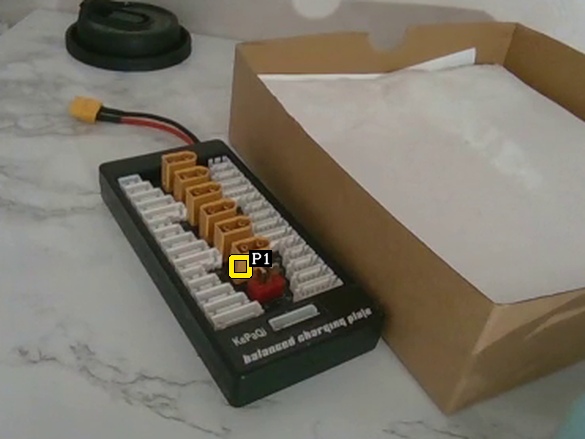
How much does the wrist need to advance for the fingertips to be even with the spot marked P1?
Ignoring sideways offset, the spot marked P1 is ahead of the fingertips along the gripper's pointing direction by 0.141 meters.
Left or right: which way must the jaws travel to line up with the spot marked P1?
In the photo, the spot marked P1 is found to the left of the gripper.
